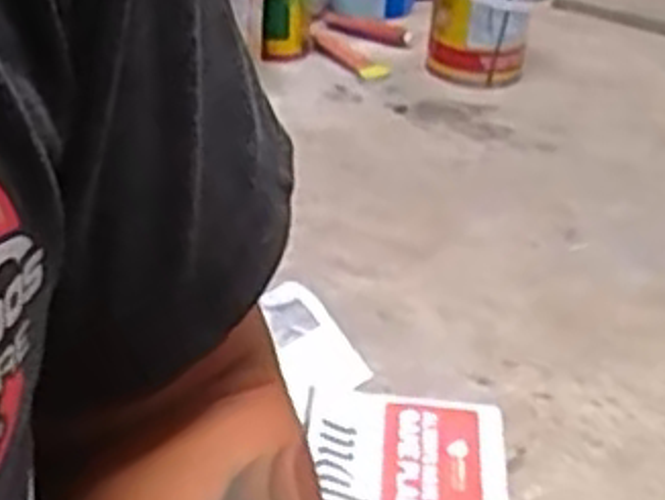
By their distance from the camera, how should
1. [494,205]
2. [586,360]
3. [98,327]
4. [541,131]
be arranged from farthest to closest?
[541,131] → [494,205] → [586,360] → [98,327]

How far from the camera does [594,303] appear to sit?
1.379 meters

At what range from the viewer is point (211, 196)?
29.7cm

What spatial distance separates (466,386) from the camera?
1234mm

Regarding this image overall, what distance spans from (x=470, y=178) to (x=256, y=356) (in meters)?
1.267

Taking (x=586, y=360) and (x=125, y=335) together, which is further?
(x=586, y=360)

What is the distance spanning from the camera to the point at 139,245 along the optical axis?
11.15 inches

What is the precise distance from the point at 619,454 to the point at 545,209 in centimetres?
47.7

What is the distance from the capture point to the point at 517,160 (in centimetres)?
162.3

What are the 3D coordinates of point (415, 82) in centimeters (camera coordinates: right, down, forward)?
(12.8, -26.0, 182.5)

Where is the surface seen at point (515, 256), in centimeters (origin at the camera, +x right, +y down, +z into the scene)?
(22.2, 0.8, 141.5)

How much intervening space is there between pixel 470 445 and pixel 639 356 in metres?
0.271

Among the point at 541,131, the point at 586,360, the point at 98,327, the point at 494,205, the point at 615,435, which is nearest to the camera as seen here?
the point at 98,327

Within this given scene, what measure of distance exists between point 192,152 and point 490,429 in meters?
0.918

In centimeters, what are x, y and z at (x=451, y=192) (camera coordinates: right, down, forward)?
(16.2, -7.7, 158.3)

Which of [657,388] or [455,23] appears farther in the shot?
[455,23]

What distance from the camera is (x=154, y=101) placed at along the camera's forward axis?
0.270m

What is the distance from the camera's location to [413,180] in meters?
1.612

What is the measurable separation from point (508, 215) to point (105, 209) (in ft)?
4.180

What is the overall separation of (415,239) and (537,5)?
51.5 centimetres

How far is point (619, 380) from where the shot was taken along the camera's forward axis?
1.248 m

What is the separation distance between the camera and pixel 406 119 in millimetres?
1713

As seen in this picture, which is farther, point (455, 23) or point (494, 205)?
point (455, 23)
